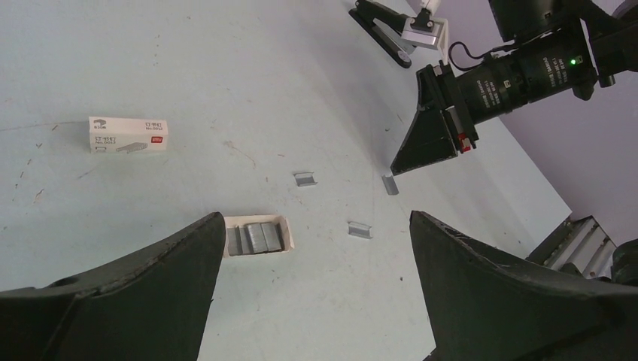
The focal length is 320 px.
the small white labelled box near (128,135) range from camera (cm)	24.9
depth at the spot at (80,238) (cm)	22.3
real distance the small white labelled box near (128,135) to the spot at (533,182) (cm)	65.9
